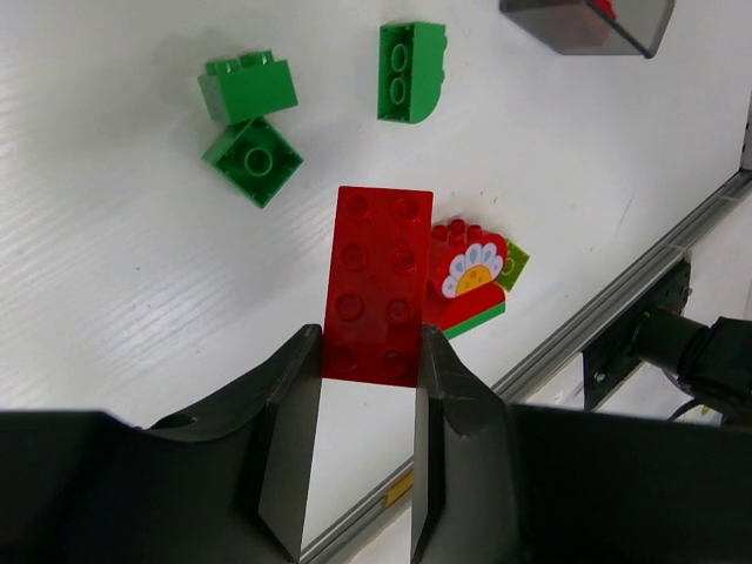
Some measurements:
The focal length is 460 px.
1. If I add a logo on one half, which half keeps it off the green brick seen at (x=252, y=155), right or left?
Right.
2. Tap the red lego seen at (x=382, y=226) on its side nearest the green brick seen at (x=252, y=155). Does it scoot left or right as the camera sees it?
Right.
